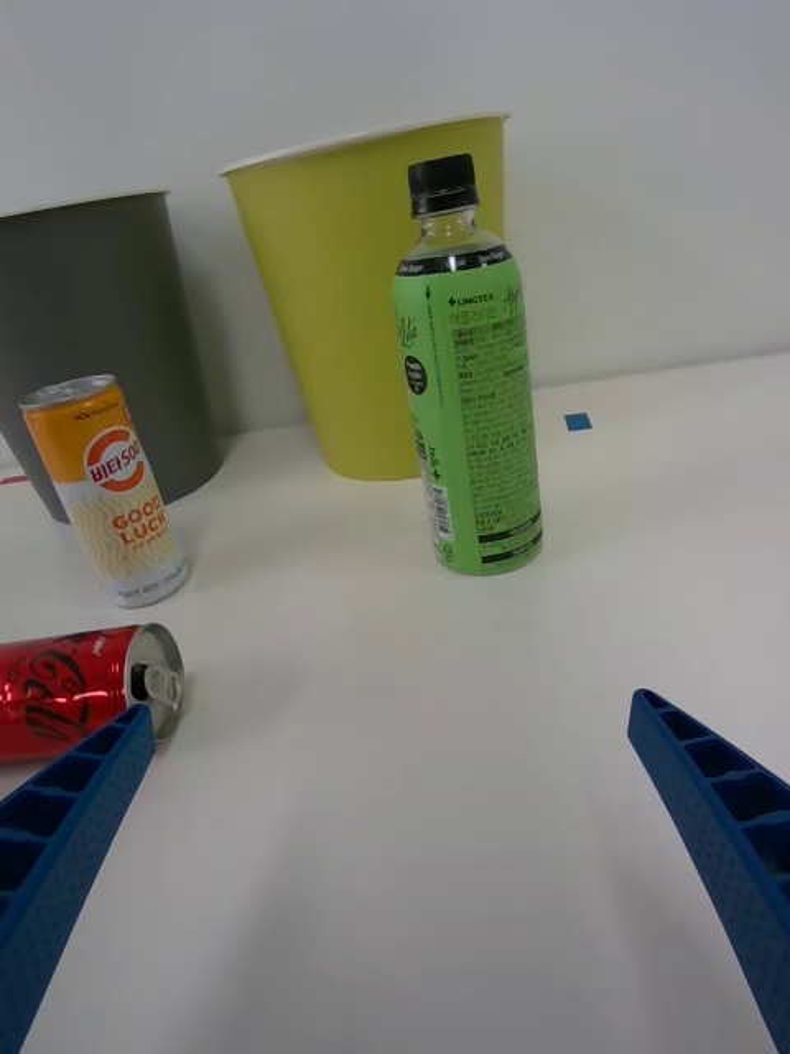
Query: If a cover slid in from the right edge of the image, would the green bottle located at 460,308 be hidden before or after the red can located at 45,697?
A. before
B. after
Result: A
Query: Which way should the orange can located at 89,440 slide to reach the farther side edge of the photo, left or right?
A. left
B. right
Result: B
